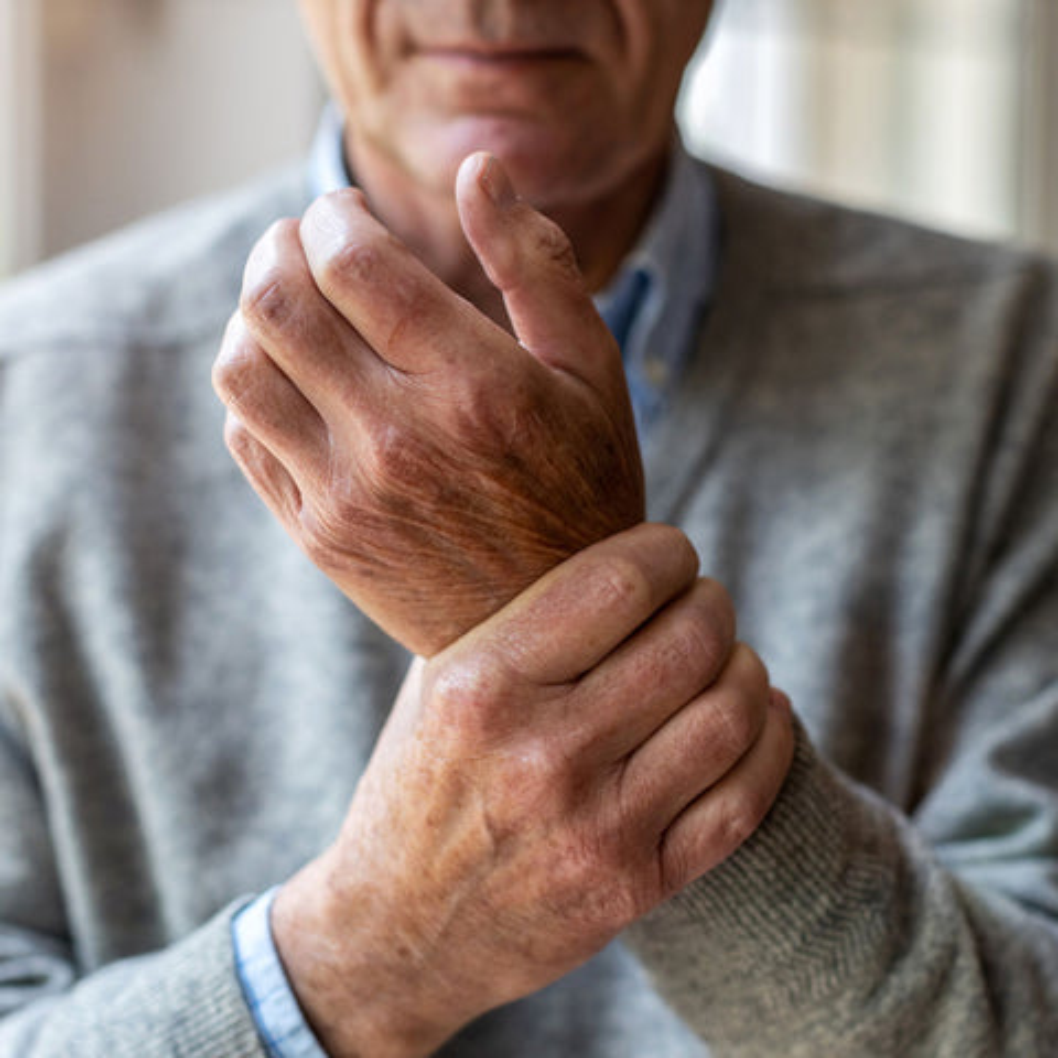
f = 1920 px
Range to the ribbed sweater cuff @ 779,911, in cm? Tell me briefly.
The ribbed sweater cuff @ 779,911 is at a depth of 55.7 cm.
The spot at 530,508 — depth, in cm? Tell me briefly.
The range from the camera to the spot at 530,508 is 50.2 cm.
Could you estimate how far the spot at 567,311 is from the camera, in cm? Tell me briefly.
The distance from the camera to the spot at 567,311 is 50.4 cm.
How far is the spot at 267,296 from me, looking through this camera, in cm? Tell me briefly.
From the lens, the spot at 267,296 is about 47.6 cm away.
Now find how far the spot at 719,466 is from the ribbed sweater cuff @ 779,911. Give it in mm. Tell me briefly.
The distance from the ribbed sweater cuff @ 779,911 to the spot at 719,466 is 226 mm.
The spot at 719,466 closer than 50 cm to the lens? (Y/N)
N
